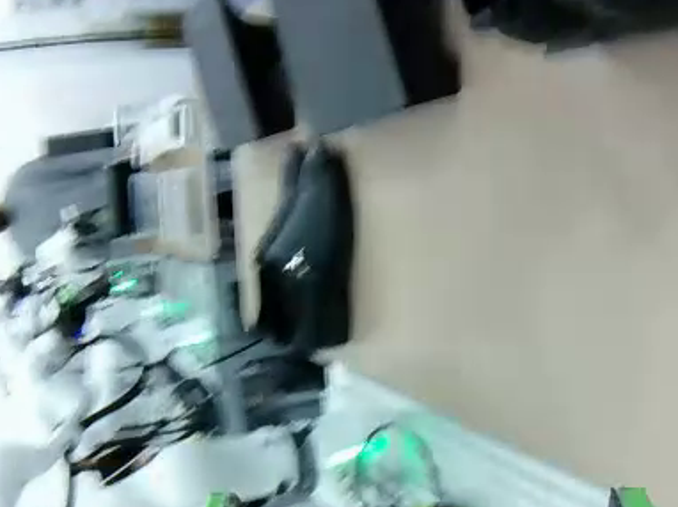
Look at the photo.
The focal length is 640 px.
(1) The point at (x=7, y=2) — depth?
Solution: 428.7 centimeters.
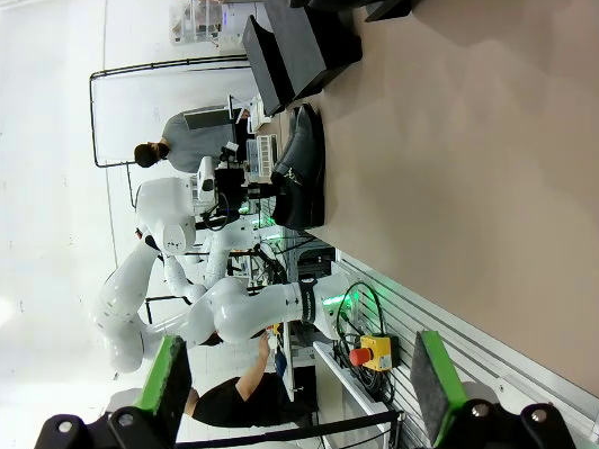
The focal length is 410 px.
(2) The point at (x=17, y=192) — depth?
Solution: 402.1 centimeters.
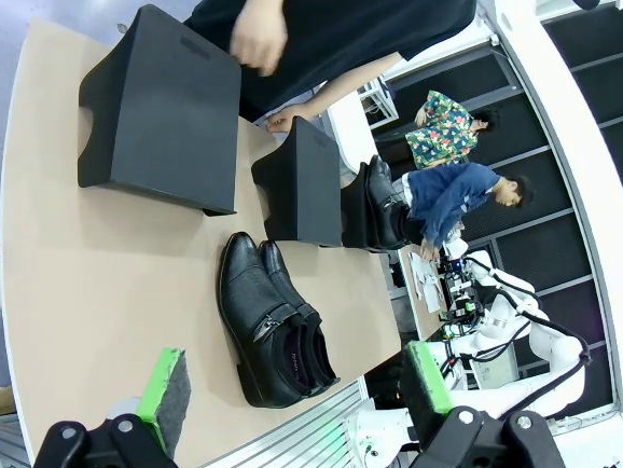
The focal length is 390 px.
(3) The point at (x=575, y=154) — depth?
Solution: 392.2 centimeters.
